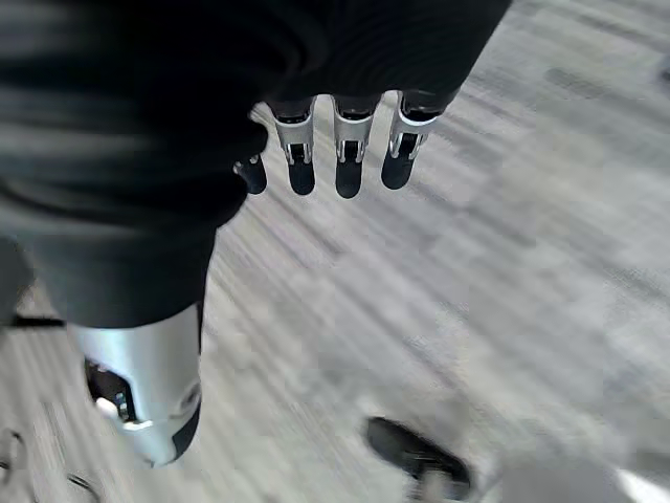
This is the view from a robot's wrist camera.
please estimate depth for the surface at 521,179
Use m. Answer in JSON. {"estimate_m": 0.626}
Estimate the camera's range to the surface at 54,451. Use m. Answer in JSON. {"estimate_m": 1.039}
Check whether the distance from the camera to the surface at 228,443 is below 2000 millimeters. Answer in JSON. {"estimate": true}
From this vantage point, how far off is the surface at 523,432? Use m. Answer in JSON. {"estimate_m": 0.550}
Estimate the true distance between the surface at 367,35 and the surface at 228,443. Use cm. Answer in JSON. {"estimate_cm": 88.1}
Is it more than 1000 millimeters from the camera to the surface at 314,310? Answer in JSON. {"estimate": false}
